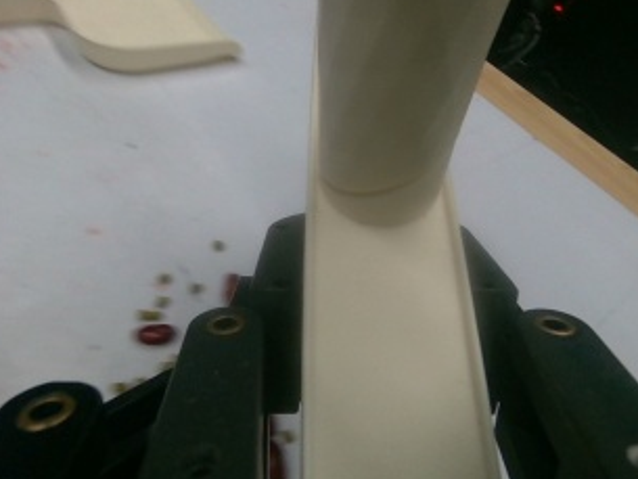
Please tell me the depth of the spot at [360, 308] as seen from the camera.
Approximately 7.9 centimeters.
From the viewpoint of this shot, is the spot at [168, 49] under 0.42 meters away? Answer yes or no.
Yes.
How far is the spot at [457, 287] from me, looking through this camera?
Approximately 8.1 centimeters.
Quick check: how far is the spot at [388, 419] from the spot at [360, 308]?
Approximately 1.9 centimeters.
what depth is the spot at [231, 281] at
Approximately 21.2 centimeters.
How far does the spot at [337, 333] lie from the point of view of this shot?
Approximately 7.6 centimeters.
